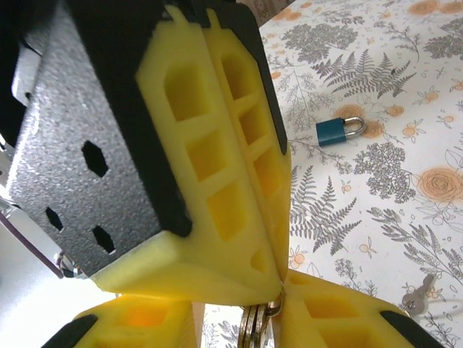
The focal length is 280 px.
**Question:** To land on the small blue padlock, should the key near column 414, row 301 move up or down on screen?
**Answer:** Up

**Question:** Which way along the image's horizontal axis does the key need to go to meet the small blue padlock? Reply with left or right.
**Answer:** Left

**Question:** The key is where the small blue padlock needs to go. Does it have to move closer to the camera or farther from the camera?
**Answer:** Closer

